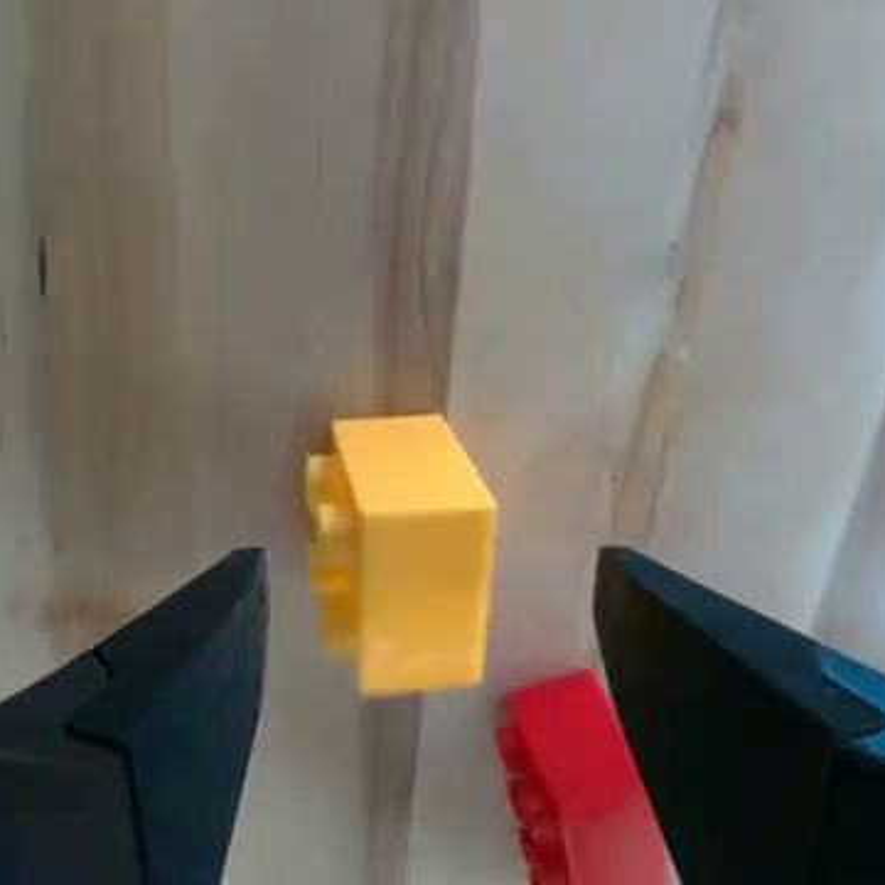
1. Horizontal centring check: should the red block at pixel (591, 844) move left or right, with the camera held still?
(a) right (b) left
b
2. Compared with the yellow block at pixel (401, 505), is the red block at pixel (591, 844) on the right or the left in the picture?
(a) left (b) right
b
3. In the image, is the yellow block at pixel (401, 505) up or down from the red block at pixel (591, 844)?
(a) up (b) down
a
